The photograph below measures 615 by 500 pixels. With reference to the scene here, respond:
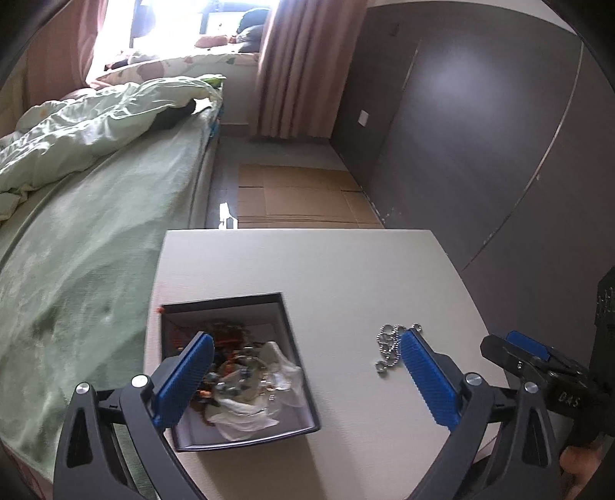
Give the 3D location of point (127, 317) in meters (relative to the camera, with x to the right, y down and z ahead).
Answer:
(-0.197, 0.059, 0.199)

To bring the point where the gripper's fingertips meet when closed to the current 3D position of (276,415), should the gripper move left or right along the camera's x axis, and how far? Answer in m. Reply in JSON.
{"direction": "left", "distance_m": 0.024}

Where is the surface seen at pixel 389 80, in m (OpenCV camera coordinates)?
(0.420, -0.937, 0.888)

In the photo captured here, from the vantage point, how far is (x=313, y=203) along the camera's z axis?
1.140 m

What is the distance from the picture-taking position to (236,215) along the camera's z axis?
0.992 metres

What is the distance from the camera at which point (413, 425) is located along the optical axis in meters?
0.188

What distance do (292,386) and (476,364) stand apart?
0.258 metres

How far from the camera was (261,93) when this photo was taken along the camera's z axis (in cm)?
120.3

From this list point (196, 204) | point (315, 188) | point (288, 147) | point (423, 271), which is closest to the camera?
point (423, 271)

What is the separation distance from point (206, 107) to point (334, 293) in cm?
86.0

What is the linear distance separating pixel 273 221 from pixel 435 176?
2.289 ft

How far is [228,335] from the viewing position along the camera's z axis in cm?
18.8

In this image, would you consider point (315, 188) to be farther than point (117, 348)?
Yes

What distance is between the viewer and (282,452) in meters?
0.157

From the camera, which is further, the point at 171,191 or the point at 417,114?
the point at 417,114

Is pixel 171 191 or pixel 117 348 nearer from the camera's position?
pixel 117 348

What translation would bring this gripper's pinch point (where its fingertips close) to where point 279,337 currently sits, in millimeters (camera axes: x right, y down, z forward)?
(-24, 30, 71)

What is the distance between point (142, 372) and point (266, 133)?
1628 mm

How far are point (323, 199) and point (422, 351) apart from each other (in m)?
1.156

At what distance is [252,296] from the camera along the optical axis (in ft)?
0.625

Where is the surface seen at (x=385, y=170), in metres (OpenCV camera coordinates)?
(0.392, -0.463, 1.072)

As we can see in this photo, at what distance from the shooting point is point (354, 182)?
136.6cm

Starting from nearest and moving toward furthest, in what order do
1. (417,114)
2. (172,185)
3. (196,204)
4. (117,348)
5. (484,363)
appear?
(117,348)
(484,363)
(172,185)
(196,204)
(417,114)

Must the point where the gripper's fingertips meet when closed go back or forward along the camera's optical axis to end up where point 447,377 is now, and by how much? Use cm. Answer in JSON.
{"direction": "back", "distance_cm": 6.3}

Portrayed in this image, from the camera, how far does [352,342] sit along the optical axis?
24.3 centimetres

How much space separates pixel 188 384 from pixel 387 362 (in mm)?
215

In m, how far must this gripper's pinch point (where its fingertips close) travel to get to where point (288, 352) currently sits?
0.060
